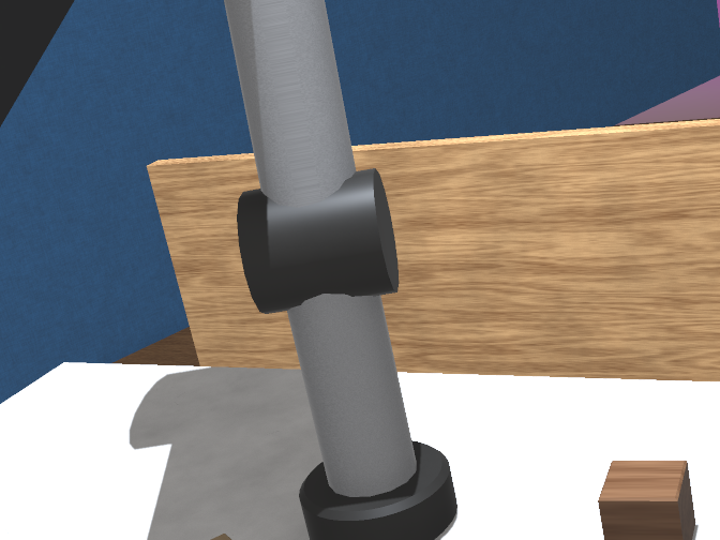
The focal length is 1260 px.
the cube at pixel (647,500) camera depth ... 672 millimeters
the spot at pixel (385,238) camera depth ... 714 millimeters
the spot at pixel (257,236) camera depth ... 701 millimeters
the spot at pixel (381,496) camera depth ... 750 millimeters
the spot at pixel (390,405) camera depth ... 745 millimeters
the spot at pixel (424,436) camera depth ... 891 millimeters
